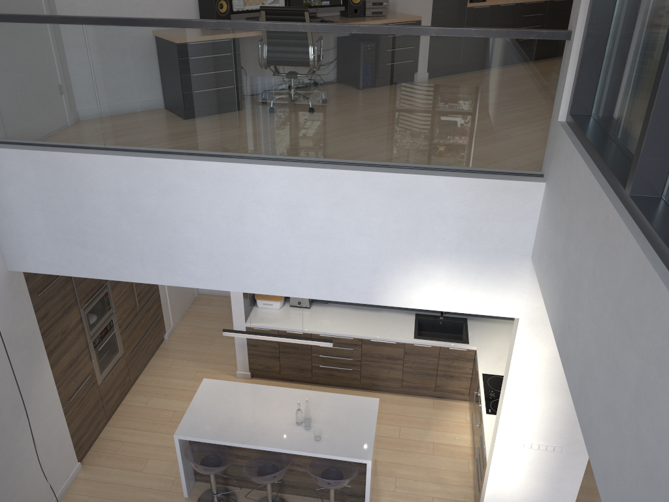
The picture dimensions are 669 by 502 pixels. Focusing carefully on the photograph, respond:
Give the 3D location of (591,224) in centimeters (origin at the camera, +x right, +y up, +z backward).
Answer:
(118, 12, -267)

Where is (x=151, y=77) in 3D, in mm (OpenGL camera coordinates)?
(-1225, 1159, -3872)

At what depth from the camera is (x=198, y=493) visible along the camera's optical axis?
19.0 feet

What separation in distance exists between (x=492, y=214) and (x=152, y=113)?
2.42m

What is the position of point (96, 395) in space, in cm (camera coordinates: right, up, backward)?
(-257, -156, -626)

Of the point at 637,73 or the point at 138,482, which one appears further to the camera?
the point at 138,482

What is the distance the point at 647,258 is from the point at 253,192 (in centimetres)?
266

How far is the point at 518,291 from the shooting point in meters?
4.09

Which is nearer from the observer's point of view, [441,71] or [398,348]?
[441,71]

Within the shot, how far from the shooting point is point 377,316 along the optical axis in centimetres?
707

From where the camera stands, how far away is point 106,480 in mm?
5941

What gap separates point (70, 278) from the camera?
5.60m

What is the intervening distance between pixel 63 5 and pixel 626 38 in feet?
14.9

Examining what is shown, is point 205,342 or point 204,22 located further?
point 205,342

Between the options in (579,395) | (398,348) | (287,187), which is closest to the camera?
(579,395)

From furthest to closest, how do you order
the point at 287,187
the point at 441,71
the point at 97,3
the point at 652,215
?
1. the point at 97,3
2. the point at 287,187
3. the point at 441,71
4. the point at 652,215

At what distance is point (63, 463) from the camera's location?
18.8ft

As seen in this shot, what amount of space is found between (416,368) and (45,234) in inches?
167

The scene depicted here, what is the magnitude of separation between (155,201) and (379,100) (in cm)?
176

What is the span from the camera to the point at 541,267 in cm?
363

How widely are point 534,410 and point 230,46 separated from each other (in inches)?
138

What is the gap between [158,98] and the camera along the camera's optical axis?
3.94 metres

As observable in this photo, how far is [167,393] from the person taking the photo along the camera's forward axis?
23.2 ft
